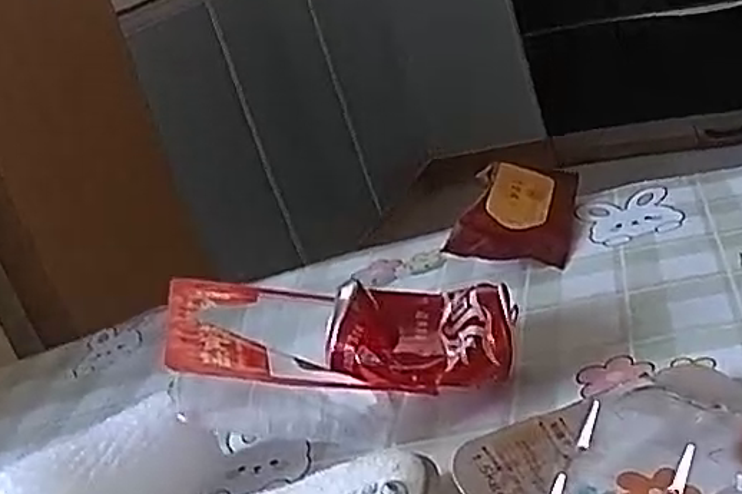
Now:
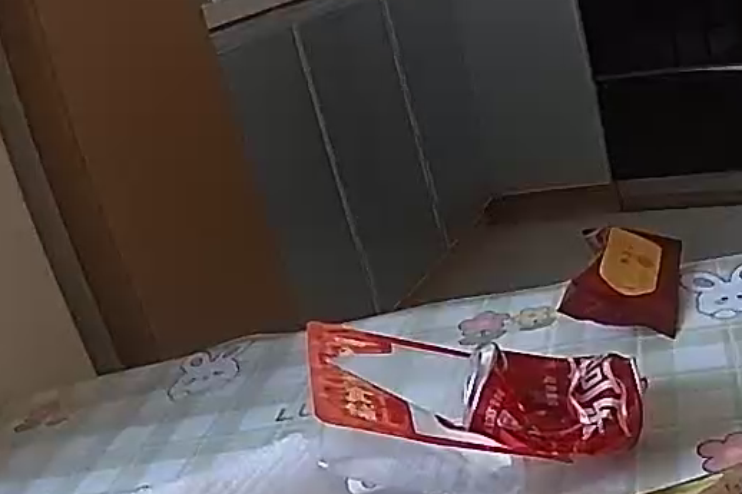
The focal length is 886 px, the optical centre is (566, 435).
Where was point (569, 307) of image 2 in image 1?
[455, 245]
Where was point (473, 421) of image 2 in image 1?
[333, 360]
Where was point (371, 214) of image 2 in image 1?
[300, 185]
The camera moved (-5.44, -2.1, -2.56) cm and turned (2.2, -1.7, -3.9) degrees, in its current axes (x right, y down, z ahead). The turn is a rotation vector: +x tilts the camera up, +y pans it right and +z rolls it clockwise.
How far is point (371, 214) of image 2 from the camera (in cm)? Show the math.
In image 1: (300, 185)
Lens distortion: too large to triangulate
Estimated depth ≈ 171.3 cm
